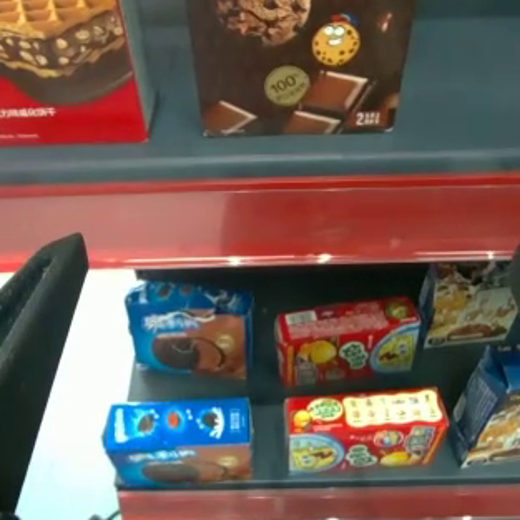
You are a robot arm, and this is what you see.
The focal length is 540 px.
<question>Which side edge of the frame is the wafer box at (19, 50) closest to: left or right?</question>
<answer>left</answer>
<question>To centre the wafer box at (19, 50), which direction would be counterproductive to pan, left or right?</question>
<answer>right</answer>
